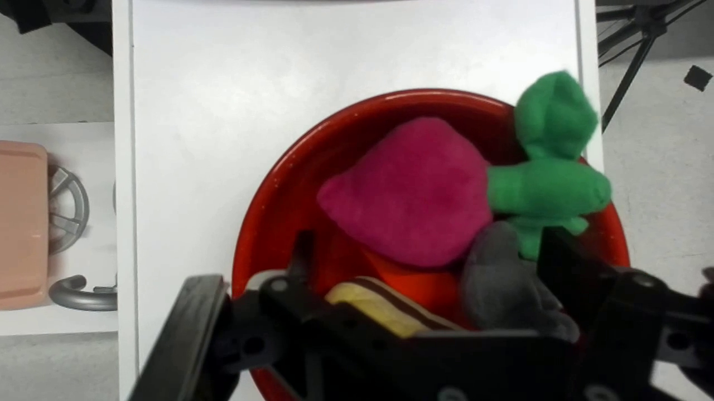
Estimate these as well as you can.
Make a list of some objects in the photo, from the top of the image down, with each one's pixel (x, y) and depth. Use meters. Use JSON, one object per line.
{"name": "pink plush beet", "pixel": [418, 198], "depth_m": 0.157}
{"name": "red bowl", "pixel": [284, 204], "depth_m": 0.174}
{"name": "pink plastic lid", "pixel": [24, 208], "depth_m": 0.552}

